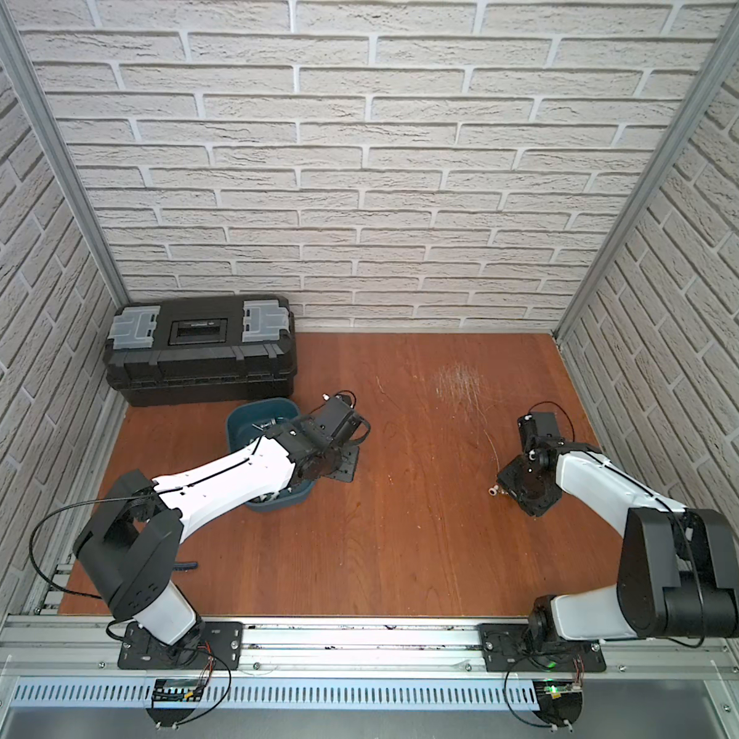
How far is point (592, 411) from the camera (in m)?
1.131
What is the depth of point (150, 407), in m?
1.067
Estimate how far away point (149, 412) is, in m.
1.064
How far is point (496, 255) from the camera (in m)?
1.089
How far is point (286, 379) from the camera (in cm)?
100.1
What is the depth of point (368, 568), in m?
0.842
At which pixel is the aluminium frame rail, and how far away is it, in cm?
(277, 647), 76.9 cm
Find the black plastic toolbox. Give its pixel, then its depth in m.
(193, 349), 0.948 m
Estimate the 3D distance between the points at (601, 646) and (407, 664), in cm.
32.7
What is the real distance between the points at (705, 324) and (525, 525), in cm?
49.1
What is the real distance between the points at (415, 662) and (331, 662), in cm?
14.3
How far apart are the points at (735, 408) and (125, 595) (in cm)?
93.2
